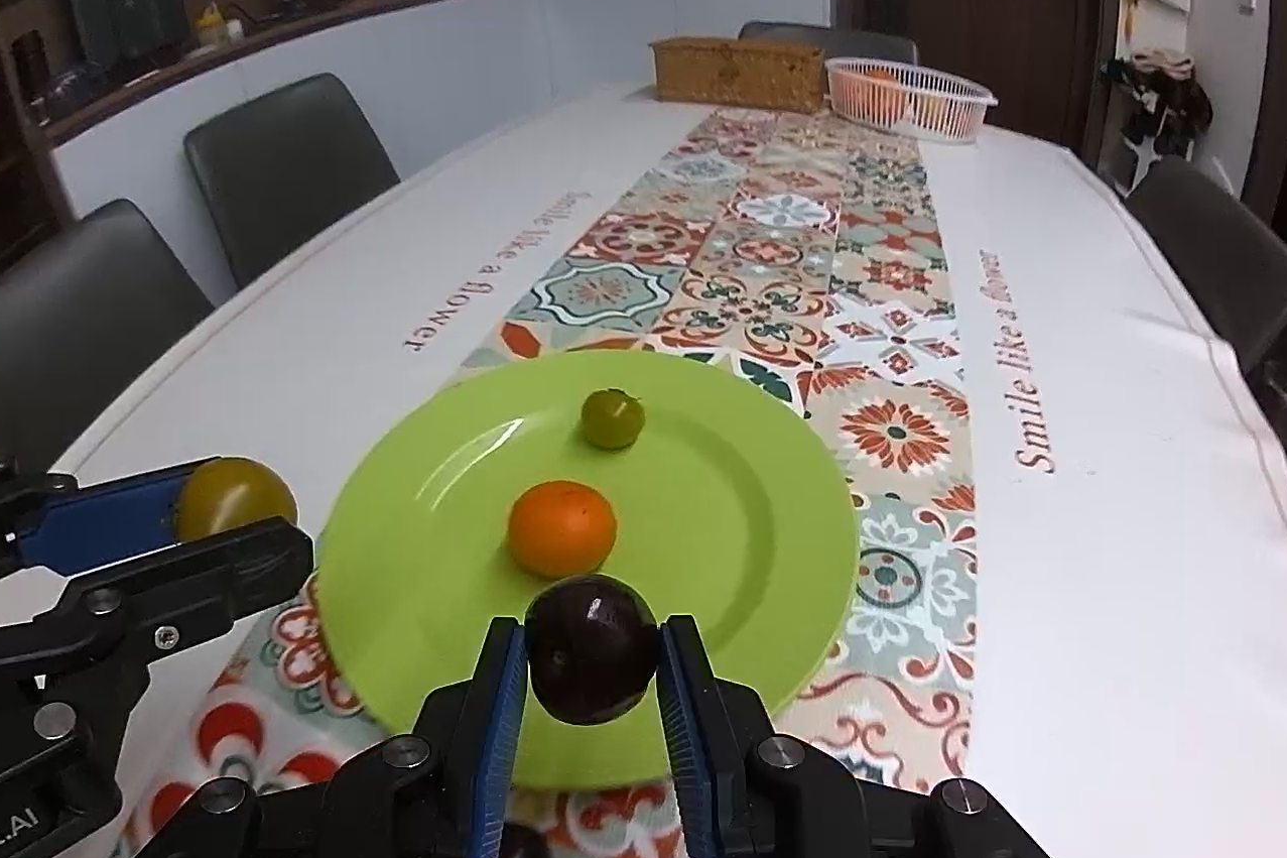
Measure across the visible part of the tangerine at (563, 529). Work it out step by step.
True size ≈ 4.1 cm
Endpoints: (507, 529), (616, 529)
Apparent size = 616 − 507 = 109 px
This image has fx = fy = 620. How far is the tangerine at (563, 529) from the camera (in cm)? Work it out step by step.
Depth = focal length × true size / apparent size = 620 × 4.1 / 109 = 23.3 cm
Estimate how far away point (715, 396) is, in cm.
29.4
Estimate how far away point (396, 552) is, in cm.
25.5
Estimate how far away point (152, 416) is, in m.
0.380
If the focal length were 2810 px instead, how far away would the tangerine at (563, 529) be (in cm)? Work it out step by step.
Depth = focal length × true size / apparent size = 2810 × 4.1 / 109 = 105.7 cm
